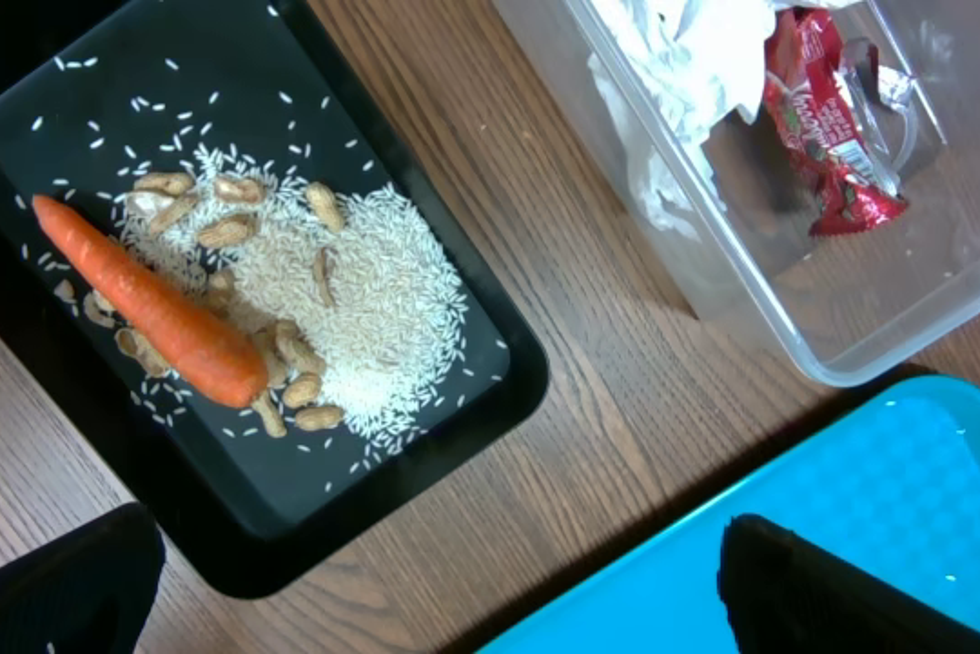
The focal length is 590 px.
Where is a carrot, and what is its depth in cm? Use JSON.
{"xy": [213, 355], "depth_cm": 26.2}
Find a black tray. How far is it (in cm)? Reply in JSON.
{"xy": [249, 545], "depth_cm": 30.4}
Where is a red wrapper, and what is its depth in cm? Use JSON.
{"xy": [853, 182], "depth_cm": 24.3}
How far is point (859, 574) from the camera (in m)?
0.072
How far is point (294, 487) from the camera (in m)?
0.306
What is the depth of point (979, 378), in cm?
32.6
